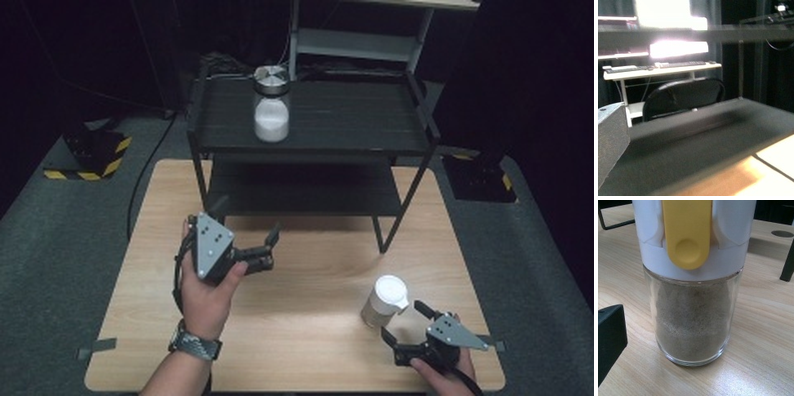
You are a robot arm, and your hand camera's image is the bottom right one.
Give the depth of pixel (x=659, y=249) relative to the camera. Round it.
Close to 8 cm.
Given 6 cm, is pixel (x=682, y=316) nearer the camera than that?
No
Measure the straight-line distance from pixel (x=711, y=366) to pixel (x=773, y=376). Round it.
5 cm
